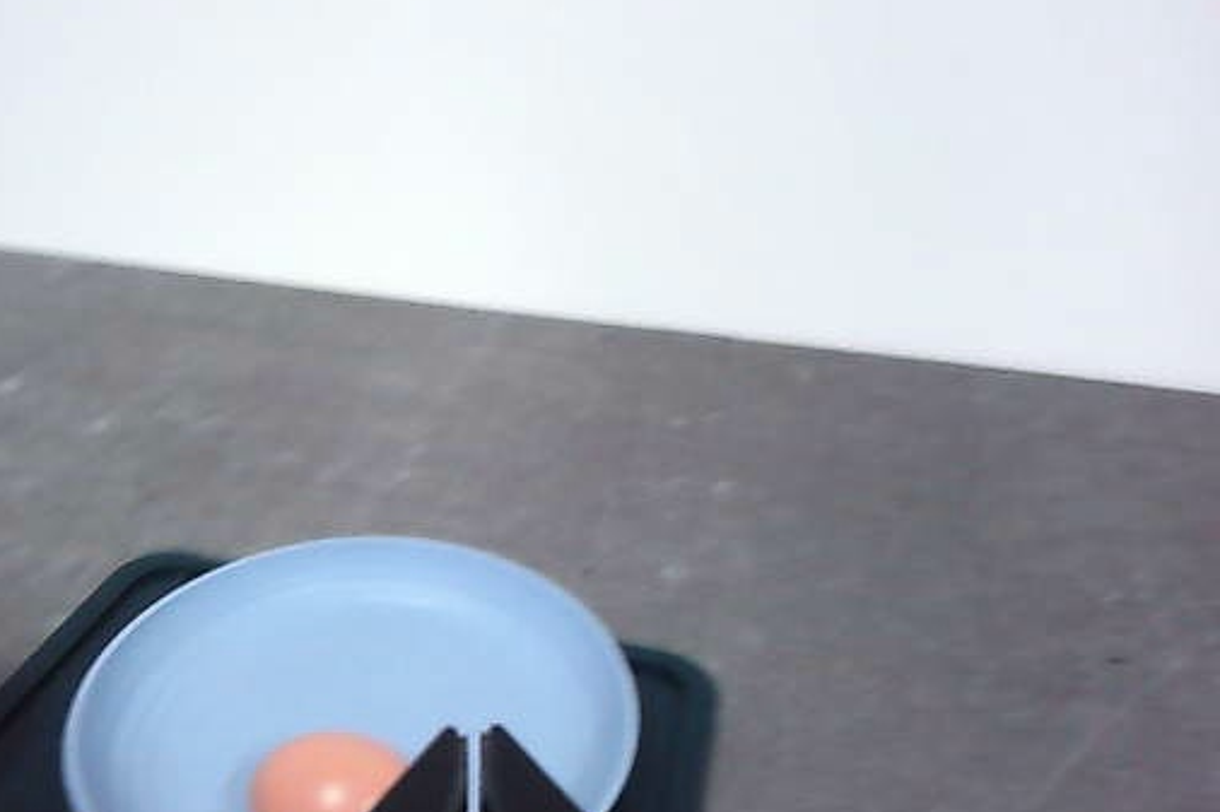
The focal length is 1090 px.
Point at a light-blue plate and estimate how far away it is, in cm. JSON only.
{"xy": [391, 639], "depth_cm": 44.8}
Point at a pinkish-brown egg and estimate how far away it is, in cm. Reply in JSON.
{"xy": [321, 779], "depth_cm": 34.3}
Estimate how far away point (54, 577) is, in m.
0.498
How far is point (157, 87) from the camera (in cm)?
74.5
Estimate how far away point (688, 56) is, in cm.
65.6
